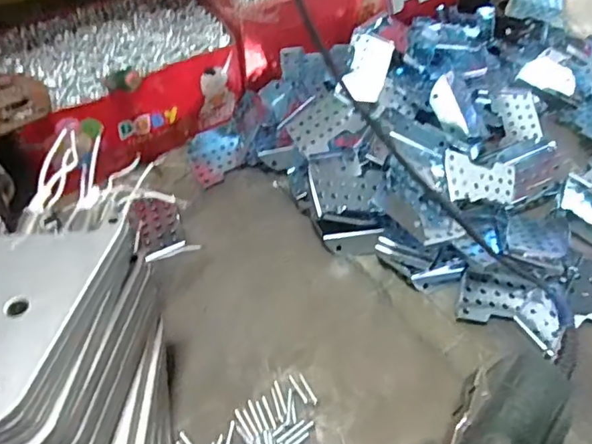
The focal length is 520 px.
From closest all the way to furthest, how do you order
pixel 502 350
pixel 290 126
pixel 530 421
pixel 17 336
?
pixel 17 336 → pixel 530 421 → pixel 502 350 → pixel 290 126

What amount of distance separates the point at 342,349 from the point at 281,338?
0.044 metres

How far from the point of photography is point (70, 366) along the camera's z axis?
0.228 m

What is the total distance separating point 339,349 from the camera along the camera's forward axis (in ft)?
1.212

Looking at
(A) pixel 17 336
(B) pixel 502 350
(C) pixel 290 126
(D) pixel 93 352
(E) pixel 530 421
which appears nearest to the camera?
(A) pixel 17 336

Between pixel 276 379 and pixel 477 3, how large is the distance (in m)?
0.488

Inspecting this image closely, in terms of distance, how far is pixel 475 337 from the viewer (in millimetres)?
375

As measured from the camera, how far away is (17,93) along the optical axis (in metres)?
0.418

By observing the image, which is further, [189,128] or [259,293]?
[189,128]

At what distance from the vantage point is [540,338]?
369mm

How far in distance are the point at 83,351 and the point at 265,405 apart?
0.142m

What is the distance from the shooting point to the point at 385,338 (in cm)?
37.3

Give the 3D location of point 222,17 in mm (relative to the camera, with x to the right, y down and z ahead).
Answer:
(-67, -190, 488)

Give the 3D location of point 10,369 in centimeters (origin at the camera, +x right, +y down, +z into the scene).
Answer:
(-10.9, 5.7, 20.8)

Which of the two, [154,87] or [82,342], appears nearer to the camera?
[82,342]

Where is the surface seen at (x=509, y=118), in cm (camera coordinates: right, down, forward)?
(20.8, -10.1, 49.8)

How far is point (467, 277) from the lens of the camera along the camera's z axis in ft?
1.315

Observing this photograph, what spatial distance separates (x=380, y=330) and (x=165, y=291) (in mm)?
165

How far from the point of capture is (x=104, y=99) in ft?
1.431

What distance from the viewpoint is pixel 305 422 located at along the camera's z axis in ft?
1.105

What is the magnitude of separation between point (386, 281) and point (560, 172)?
0.189 metres

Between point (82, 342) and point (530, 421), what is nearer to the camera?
point (82, 342)

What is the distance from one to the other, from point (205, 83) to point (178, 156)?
0.072 m
